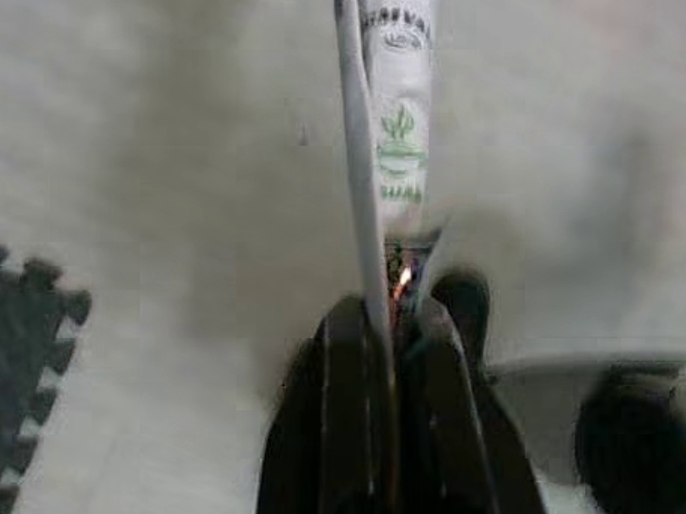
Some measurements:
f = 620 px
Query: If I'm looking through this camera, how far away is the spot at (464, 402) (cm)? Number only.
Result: 7.8
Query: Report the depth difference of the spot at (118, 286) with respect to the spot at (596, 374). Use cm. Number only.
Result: 19.5
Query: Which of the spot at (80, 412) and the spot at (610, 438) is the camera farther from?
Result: spot at (80, 412)
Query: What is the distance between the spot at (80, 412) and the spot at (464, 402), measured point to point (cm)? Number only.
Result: 57.3
